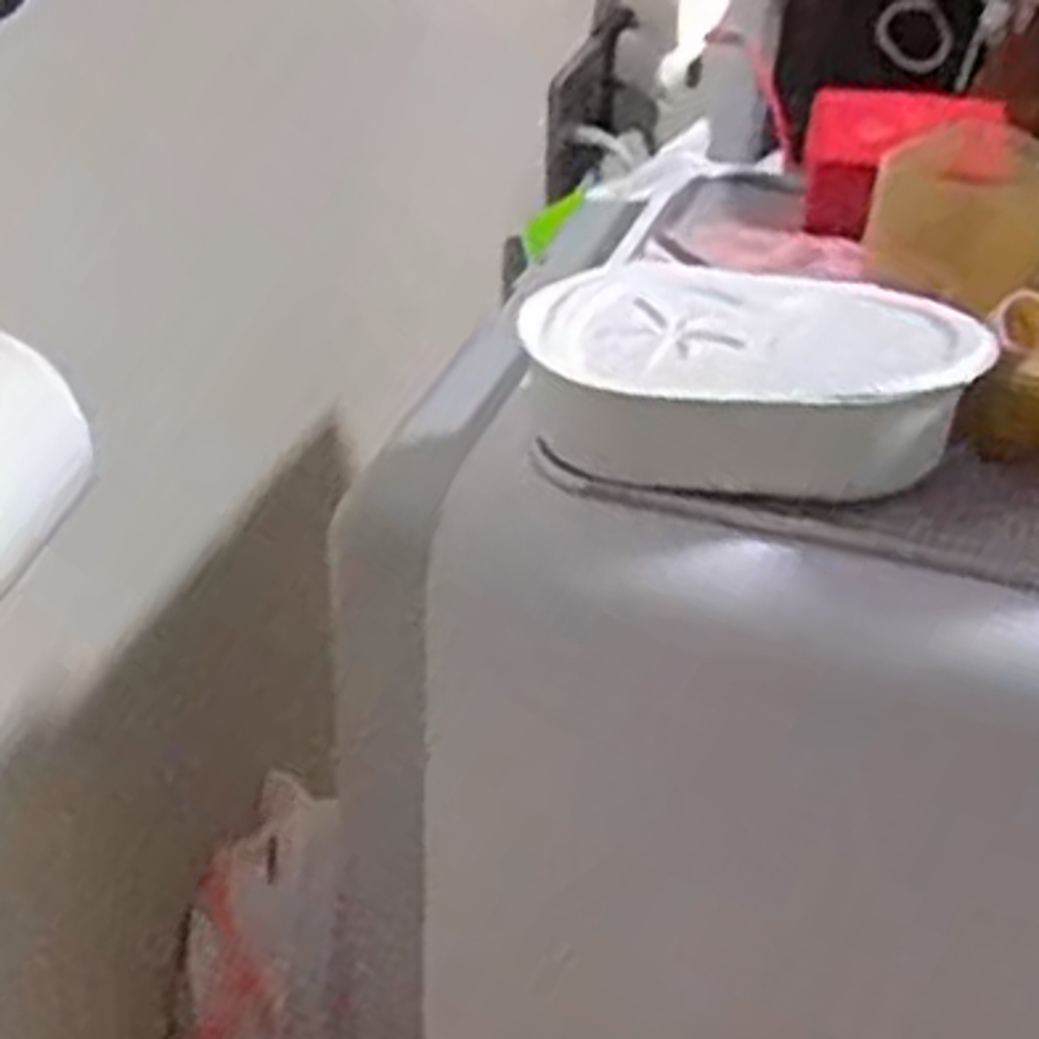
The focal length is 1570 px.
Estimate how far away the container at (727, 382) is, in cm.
49.1
